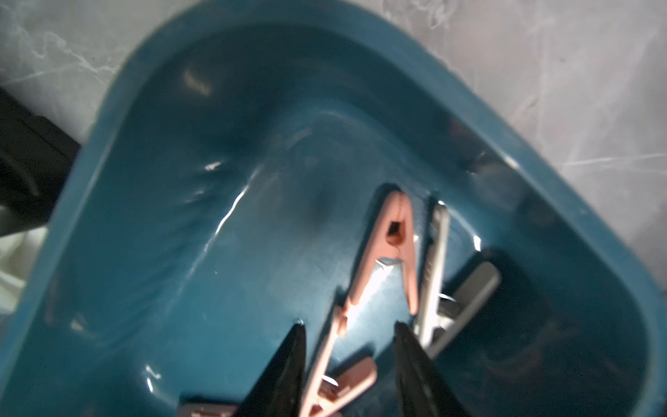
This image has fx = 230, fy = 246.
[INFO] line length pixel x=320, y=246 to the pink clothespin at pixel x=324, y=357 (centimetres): 6
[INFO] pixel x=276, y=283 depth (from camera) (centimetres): 13
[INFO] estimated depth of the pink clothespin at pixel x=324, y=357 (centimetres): 13
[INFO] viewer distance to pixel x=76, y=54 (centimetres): 11
